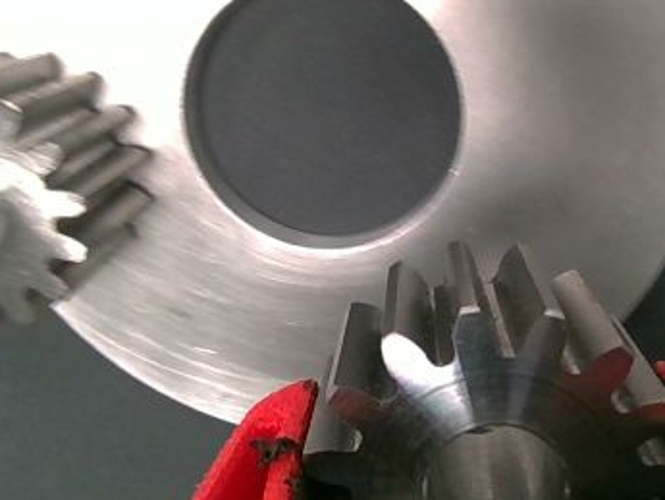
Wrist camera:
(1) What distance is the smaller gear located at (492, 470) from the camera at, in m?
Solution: I'd say 0.081m.
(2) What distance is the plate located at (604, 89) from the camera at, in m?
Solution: I'd say 0.126m.
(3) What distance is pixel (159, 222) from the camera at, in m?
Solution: I'd say 0.149m.
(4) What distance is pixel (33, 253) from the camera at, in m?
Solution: I'd say 0.124m.
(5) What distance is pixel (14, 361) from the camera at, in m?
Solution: I'd say 0.174m.
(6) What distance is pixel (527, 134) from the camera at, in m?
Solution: I'd say 0.131m.
